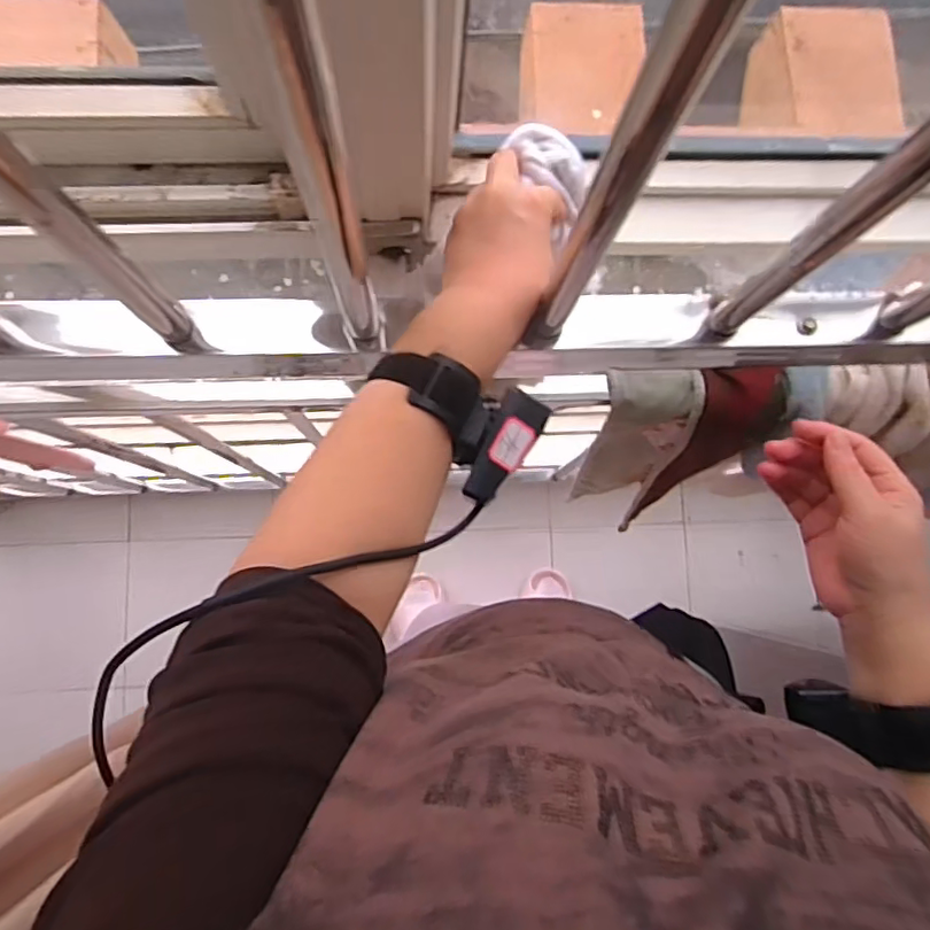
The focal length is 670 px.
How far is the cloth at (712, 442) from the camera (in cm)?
76.2
